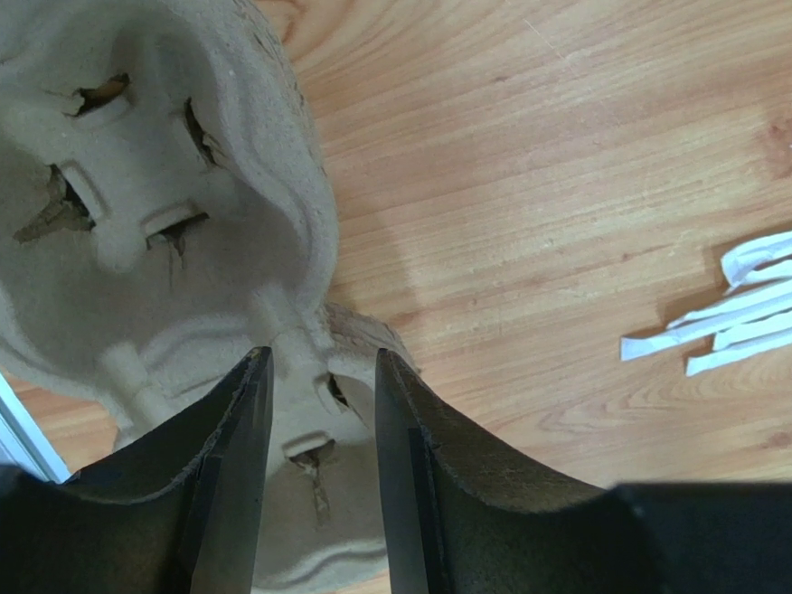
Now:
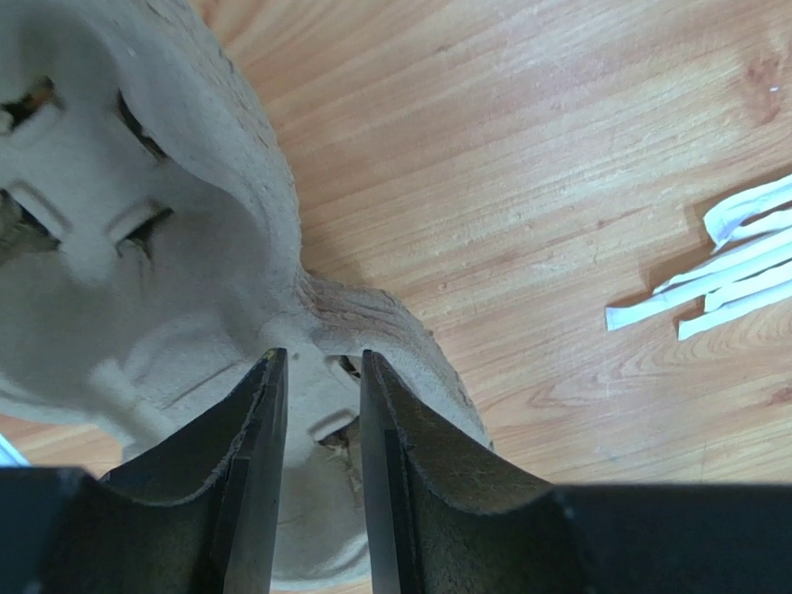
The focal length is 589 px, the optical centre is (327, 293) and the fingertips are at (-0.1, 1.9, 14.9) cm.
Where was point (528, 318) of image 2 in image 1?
[549, 341]
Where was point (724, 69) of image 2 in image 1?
[751, 123]
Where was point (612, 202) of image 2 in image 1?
[638, 236]
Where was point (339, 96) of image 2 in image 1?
[400, 112]
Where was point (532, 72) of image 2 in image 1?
[579, 109]
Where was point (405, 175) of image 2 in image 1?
[451, 193]
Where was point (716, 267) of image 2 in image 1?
[728, 307]
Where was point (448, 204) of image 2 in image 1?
[488, 224]
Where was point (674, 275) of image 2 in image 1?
[688, 312]
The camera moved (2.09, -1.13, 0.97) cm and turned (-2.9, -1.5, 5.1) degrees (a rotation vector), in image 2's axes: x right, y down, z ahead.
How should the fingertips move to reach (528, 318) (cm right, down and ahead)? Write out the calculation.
Same point in image 1: (549, 341)
Lens distortion: small
Corrected for the turn = (549, 341) rotated by (2.9, 1.5, -5.1) degrees = (568, 291)
Disparity in x = 568 - 528 = 40 px
Pixels from centre = 568 - 327 = 241 px
Depth = (focal length · move right - pixels from centre · move ahead) / disparity = (589 · 2.09 - 241 · 0.97) / 40 = (1231.01 - 233.77) / 40 = 997.24 / 40 = 24.9 cm
Right of the camera = (x - centre x) · depth / focal length = (528 - 327) · 24.9 / 589 = 8.5 cm
Down from the camera = (y - centre y) · depth / focal length = (318 - 293) · 24.9 / 589 = 1.1 cm
Offset = (right, down, depth) - fingertips = (8.5, 1.1, 24.9) - (-0.1, 1.9, 14.9) = (8.6, -0.8, 10.0) cm
Between the fingers? no
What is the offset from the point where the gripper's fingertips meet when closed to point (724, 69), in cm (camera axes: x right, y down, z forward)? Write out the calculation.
Same point in image 1: (751, 123)
Lens distortion: small
Corrected for the turn = (751, 123) rotated by (2.9, 1.5, -5.1) degrees = (764, 47)
Disparity in x = 764 - 724 = 40 px
Pixels from centre = 764 - 327 = 437 px
Depth = (focal length · move right - pixels from centre · move ahead) / disparity = (589 · 2.09 - 437 · 0.97) / 40 = (1231.01 - 423.89) / 40 = 807.12 / 40 = 20.2 cm
Right of the camera ≈ 13.8 cm
Down from the camera ≈ -7.8 cm
Offset = (right, down, depth) - fingertips = (13.8, -7.8, 20.2) - (-0.1, 1.9, 14.9) = (13.9, -9.7, 5.3) cm
Between the fingers? no
